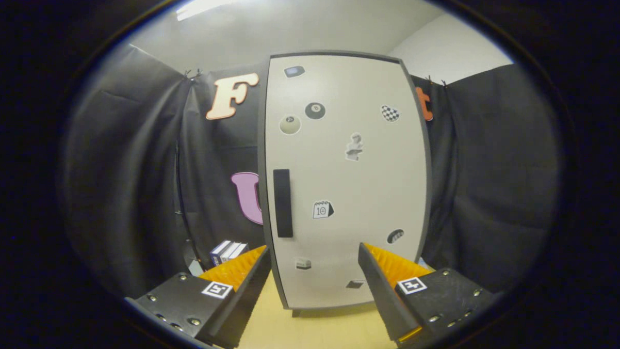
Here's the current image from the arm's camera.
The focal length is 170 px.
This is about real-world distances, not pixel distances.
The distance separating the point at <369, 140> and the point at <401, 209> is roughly 7.0 inches.
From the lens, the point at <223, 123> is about 29.6 inches away.
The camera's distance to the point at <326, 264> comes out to 12.9 inches.
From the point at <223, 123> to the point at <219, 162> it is 9.1 inches.
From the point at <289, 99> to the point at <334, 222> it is 11.9 inches.
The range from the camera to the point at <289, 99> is 12.6 inches.
